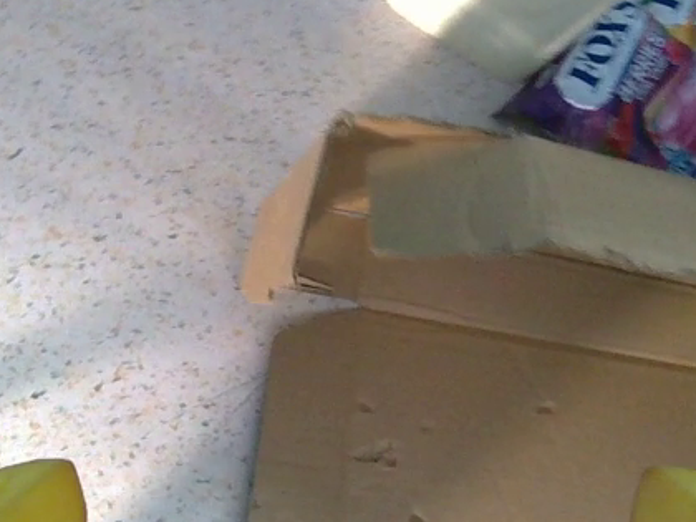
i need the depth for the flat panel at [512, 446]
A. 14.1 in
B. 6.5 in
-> A.
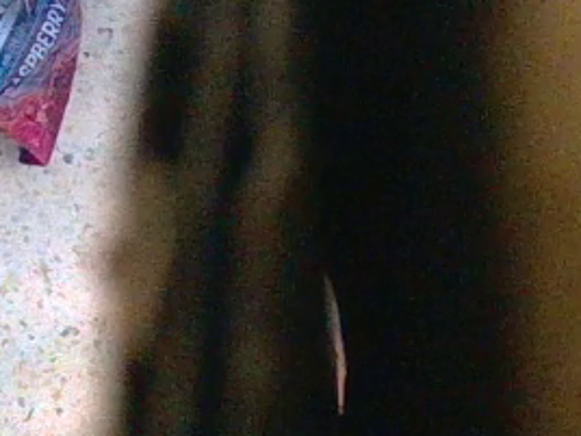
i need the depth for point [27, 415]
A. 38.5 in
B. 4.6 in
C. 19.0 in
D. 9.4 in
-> D.
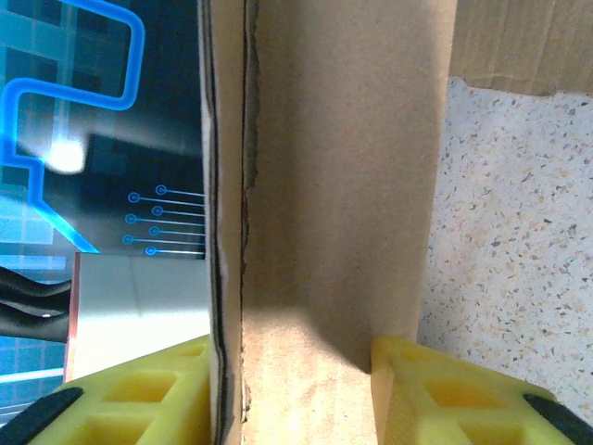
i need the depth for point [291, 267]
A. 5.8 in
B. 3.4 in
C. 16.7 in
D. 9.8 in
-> B.
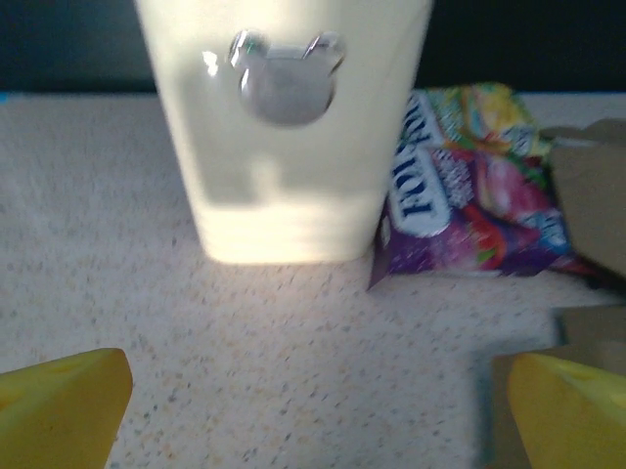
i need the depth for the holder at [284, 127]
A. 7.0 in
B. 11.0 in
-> A.
